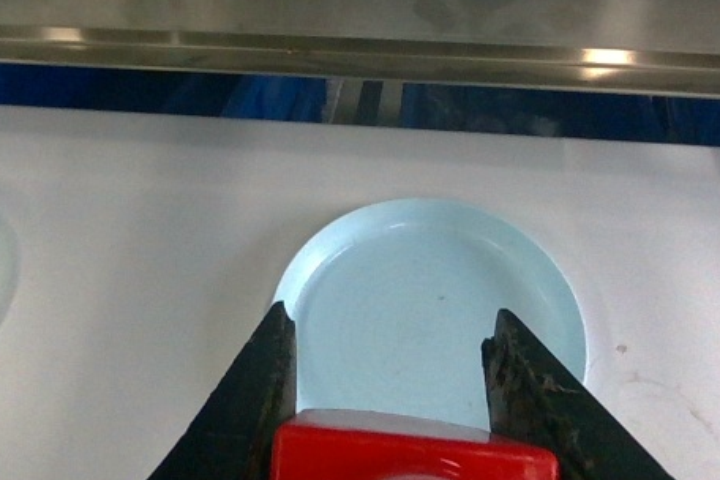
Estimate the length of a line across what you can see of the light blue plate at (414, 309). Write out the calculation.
Actual span ≈ 18.5 cm
Opposite edges: (275, 295), (581, 326)
Span in the image = √((581 - 275)² + (326 - 295)²) = 308 px
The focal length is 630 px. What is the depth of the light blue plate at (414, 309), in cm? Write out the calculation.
Distance from the camera = focal length · actual span / span in the image = 630 · 18.5 / 308 = 37.8 cm
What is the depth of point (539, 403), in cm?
7.5
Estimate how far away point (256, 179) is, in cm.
48.2
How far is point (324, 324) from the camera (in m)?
0.391
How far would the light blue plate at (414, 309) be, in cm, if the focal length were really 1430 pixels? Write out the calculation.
Distance from the camera = focal length · actual span / span in the image = 1430 · 18.5 / 308 = 85.9 cm
